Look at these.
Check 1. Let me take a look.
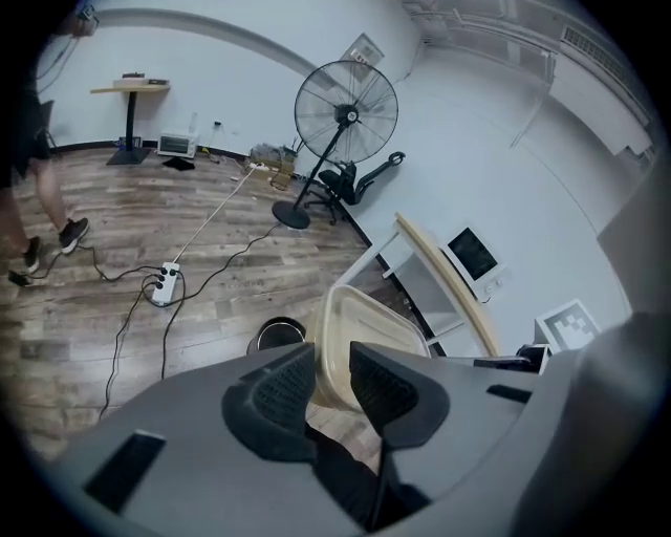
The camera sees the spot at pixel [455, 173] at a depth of 1.41 m.
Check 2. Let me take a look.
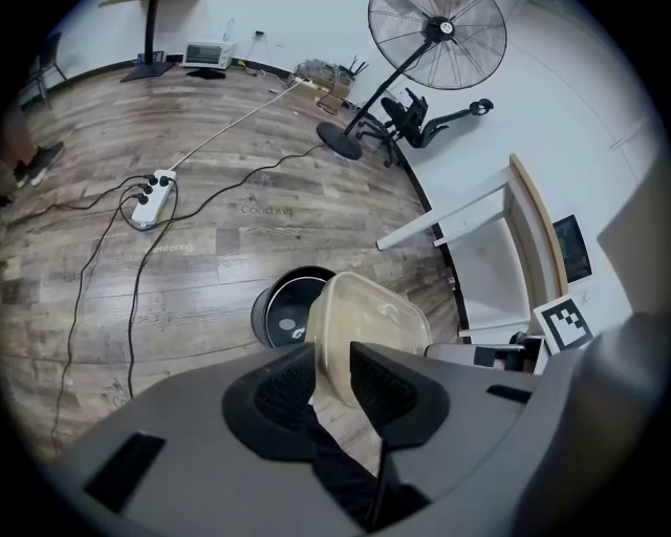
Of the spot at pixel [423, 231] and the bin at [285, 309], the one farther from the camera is the spot at pixel [423, 231].
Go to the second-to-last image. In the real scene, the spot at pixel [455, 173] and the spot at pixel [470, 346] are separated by 1.97 m, point to point.
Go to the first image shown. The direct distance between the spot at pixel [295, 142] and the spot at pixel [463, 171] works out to 2.23 m.
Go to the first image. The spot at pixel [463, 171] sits 1.34 m from the camera.
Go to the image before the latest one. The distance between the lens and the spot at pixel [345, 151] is 1.21 m.
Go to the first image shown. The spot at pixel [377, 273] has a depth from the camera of 1.95 m.
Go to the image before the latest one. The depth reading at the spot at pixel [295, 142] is 1.96 m.
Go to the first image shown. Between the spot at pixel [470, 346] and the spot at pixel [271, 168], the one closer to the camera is the spot at pixel [470, 346].
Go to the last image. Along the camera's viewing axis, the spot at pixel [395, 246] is 1.06 m out.
